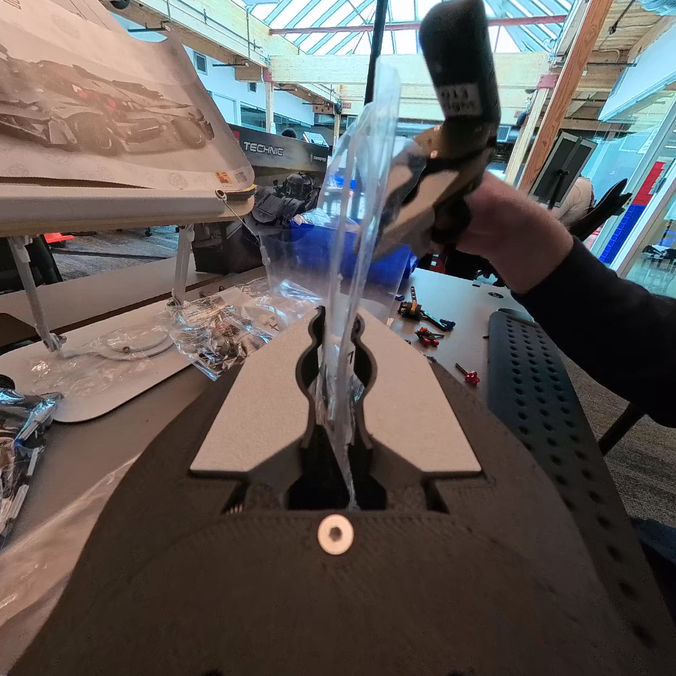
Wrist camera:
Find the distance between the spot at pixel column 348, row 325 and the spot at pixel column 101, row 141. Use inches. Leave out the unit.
11.6
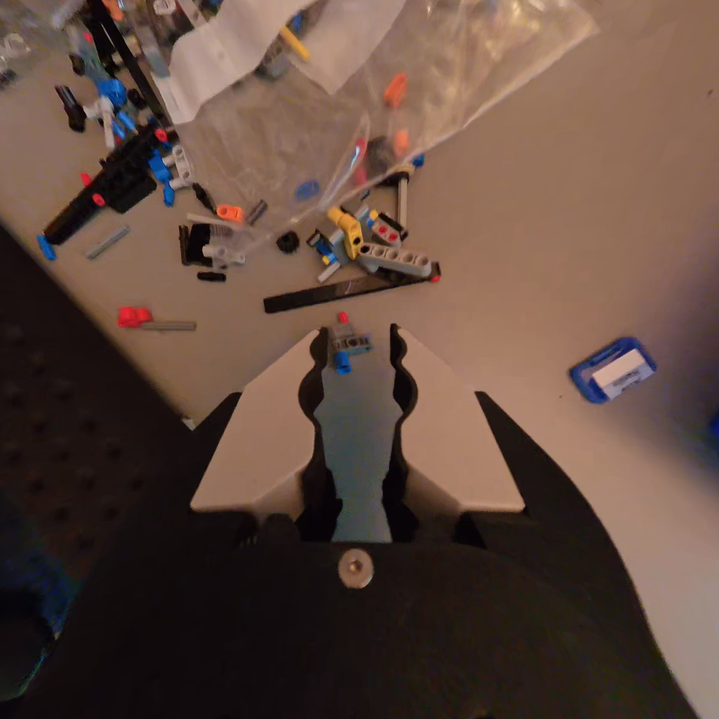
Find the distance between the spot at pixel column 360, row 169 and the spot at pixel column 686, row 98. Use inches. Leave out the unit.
7.0
